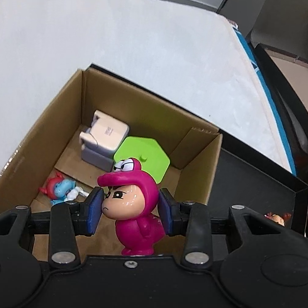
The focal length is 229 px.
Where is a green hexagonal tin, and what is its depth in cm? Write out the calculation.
Pixel: (146, 154)
Opposite edges: (120, 145), (168, 166)
Size in pixels = sqrt((168 - 120)^2 + (166 - 145)^2) = 52 px
True size ≈ 5.3 cm
Depth = focal length * true size / size in pixels = 229 * 5.3 / 52 = 23.3 cm
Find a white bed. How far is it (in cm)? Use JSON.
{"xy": [33, 58], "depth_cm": 33.7}
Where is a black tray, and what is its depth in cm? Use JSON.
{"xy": [262, 180], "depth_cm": 31.6}
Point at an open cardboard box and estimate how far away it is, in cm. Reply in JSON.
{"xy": [64, 122], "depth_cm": 22.2}
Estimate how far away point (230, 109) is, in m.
0.376
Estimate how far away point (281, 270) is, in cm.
4.5
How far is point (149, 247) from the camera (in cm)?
12.4
